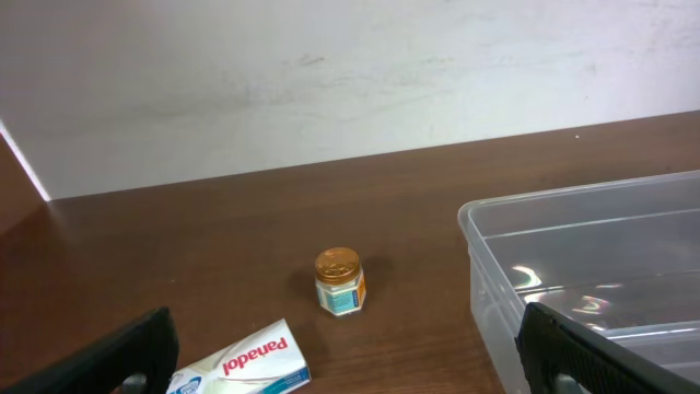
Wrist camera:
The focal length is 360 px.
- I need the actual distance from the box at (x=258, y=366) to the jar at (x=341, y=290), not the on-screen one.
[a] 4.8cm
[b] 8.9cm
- b
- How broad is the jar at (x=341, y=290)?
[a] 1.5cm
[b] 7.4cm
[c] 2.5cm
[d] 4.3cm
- d
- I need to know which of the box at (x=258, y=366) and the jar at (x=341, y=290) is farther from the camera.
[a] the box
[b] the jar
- b
